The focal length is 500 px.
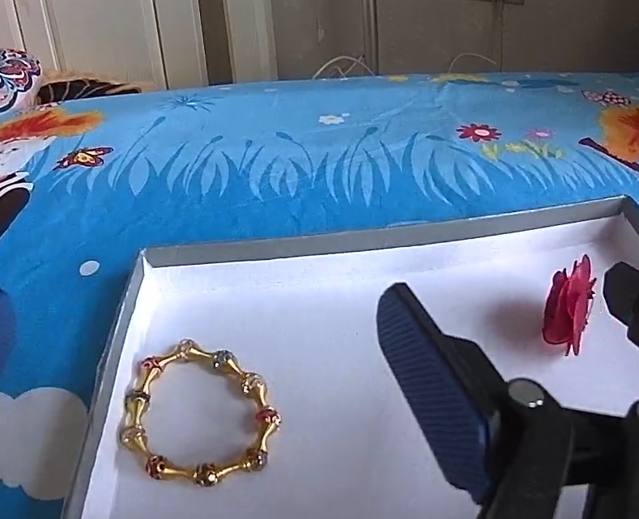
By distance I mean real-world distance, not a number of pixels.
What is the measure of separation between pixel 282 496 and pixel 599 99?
0.49m

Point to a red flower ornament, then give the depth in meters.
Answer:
(569,305), 0.210 meters

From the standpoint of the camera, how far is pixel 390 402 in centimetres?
21.5

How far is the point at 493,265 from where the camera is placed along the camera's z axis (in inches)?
10.74

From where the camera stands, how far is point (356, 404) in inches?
8.46

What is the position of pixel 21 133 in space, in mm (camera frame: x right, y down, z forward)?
(-282, -115, 404)

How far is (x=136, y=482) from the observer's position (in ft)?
0.59

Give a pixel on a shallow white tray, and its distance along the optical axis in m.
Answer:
(361, 243), 0.261 m

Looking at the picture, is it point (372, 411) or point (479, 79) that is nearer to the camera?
point (372, 411)

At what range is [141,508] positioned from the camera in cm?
17.2

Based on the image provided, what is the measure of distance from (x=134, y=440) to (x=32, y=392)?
0.215 ft

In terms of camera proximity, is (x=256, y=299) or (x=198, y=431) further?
(x=256, y=299)

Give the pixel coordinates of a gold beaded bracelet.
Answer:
(201, 410)

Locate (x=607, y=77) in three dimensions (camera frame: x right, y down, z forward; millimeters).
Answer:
(365, -191, 509)

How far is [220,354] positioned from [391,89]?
0.33 m

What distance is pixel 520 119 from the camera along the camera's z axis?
0.42 metres

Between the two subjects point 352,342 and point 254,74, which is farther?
point 254,74

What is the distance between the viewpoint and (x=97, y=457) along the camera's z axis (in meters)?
0.17

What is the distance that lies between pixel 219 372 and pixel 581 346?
18.1cm

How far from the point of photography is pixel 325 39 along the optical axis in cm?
79.9
